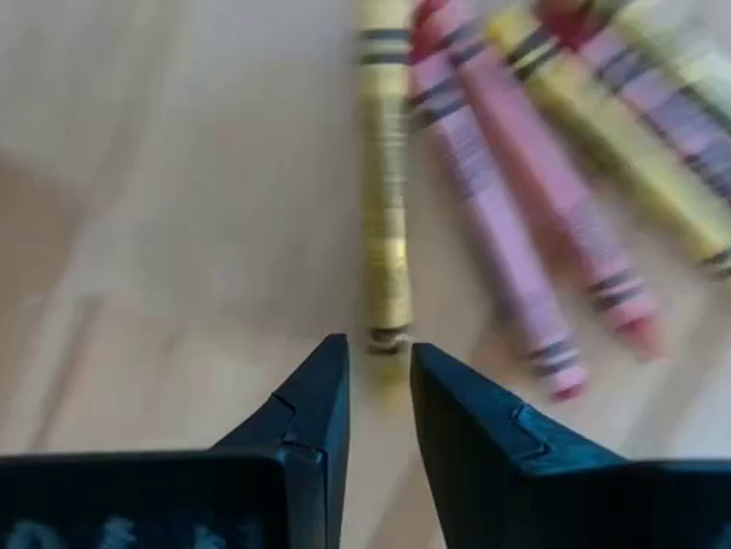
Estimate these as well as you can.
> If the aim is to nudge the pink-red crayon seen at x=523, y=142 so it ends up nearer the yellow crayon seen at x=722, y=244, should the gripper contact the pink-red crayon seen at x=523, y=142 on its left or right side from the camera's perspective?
Left
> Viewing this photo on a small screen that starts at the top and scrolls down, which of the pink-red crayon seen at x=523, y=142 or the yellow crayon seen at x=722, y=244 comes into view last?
The yellow crayon
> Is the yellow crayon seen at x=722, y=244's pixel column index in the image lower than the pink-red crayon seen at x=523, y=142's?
No
